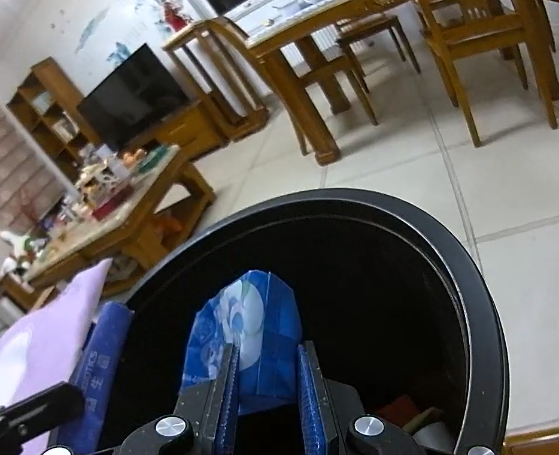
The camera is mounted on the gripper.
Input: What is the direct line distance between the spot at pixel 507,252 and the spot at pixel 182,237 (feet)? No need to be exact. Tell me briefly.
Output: Roughly 5 ft.
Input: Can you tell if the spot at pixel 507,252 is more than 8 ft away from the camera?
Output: No.
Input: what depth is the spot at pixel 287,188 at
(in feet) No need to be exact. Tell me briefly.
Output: Depth: 7 ft.
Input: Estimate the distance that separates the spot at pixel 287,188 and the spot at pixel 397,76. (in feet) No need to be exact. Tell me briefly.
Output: Looks like 4 ft.
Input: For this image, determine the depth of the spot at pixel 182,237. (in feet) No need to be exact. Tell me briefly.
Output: Estimated at 7 ft.
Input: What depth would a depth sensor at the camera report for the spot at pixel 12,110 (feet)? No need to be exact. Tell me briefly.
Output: Maybe 12 ft.
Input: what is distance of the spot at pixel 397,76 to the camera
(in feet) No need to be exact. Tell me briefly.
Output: 8 ft or so.
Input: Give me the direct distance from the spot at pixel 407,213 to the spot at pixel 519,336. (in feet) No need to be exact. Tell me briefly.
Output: Just about 3 ft.
